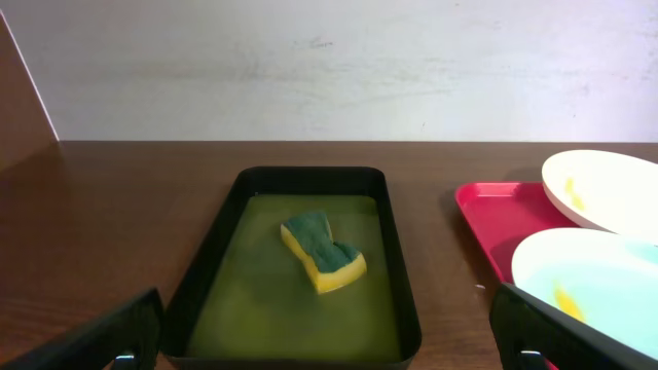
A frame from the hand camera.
Which is further off, the spot at pixel [418, 39] or the spot at pixel [319, 257]?
Probably the spot at pixel [418, 39].
Which is further off, the spot at pixel [246, 252] or the spot at pixel [491, 123]?
Probably the spot at pixel [491, 123].
Which is further off, the spot at pixel [300, 42] or the spot at pixel [425, 317]?
Probably the spot at pixel [300, 42].
What's the camera depth reading for the spot at pixel [468, 27]?
51.4 cm or so.
Estimate the distance that separates the spot at pixel [246, 252] and the spot at pixel [425, 317].
Looks like 19.1 cm.
